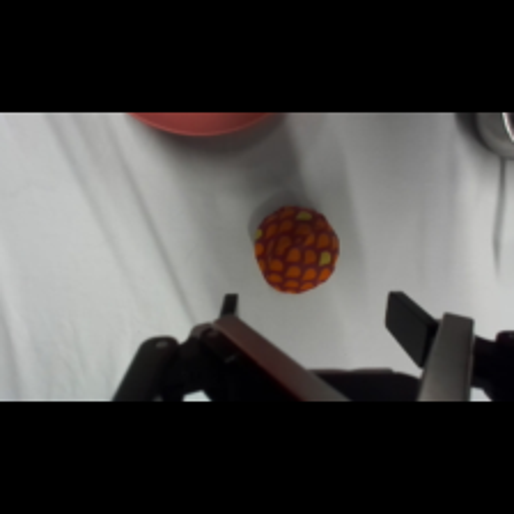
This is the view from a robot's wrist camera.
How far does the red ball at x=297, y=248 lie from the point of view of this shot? 216 mm
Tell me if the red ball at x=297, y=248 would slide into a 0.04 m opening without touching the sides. No
